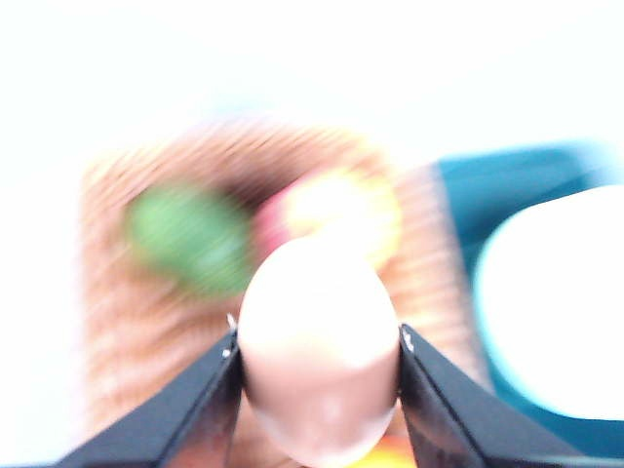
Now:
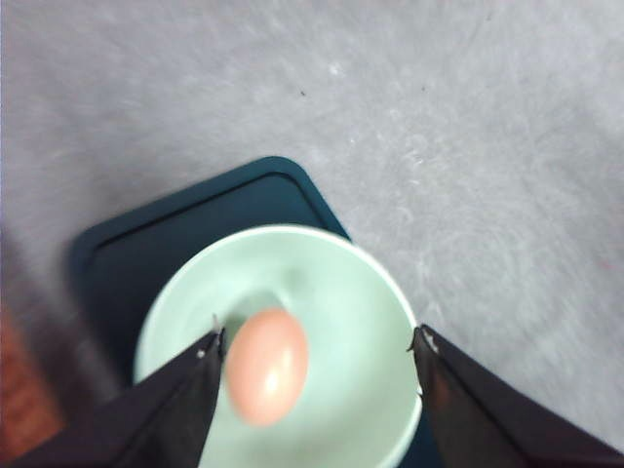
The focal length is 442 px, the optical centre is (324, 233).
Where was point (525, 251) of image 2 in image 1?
out of view
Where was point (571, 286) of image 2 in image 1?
out of view
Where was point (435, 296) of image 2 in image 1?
out of view
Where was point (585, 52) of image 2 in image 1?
out of view
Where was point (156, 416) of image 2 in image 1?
on the gripper
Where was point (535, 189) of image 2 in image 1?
out of view
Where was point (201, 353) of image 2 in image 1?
on the gripper
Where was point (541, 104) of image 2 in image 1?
out of view
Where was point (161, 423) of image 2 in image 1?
on the gripper
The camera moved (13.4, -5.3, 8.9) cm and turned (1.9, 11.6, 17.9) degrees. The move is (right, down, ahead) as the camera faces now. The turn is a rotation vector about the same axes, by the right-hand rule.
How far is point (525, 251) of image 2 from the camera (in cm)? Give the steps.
Match in image 1: out of view, so can't triangulate
Depth by eye: about 34.7 cm
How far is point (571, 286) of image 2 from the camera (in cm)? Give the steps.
Match in image 1: out of view, so can't triangulate
Depth by eye: about 34.4 cm
